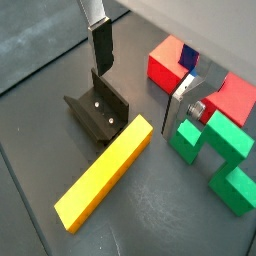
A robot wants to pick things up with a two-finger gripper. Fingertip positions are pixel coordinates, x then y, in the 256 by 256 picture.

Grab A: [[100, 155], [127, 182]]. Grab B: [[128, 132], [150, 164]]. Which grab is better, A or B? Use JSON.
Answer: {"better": "A", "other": "off_balance"}

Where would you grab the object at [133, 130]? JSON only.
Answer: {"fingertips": [[99, 155], [118, 193]]}

